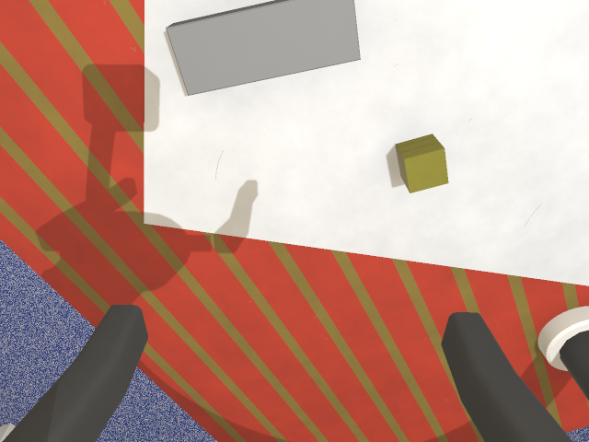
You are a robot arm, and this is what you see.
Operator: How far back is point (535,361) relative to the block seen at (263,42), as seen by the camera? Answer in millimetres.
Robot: 238mm
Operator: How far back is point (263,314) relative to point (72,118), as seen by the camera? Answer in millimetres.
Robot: 127mm
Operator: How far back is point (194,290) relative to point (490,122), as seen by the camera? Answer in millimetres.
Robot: 96mm
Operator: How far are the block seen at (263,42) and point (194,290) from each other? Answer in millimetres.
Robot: 274mm
